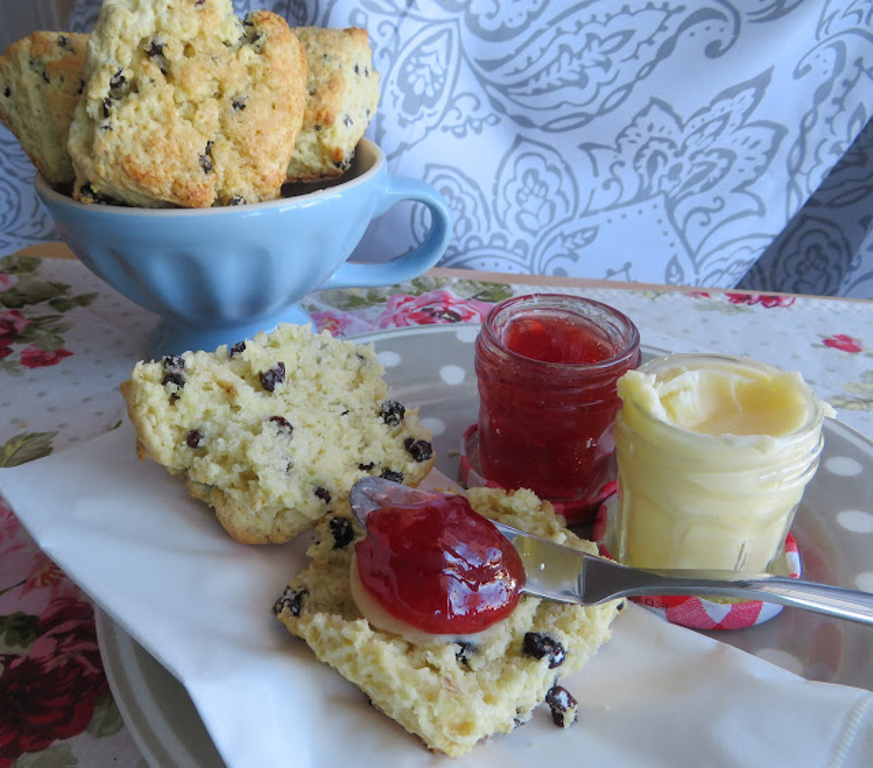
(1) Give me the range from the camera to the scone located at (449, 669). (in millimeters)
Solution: ~246 millimeters
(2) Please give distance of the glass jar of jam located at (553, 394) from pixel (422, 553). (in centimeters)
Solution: ~6.7 centimeters
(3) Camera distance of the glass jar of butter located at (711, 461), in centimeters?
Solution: ~26.2 centimeters
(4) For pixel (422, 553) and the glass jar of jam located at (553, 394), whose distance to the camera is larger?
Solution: The glass jar of jam located at (553, 394)
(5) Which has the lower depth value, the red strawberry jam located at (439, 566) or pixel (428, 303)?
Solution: The red strawberry jam located at (439, 566)
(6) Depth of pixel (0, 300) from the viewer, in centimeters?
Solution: ~41.2 centimeters
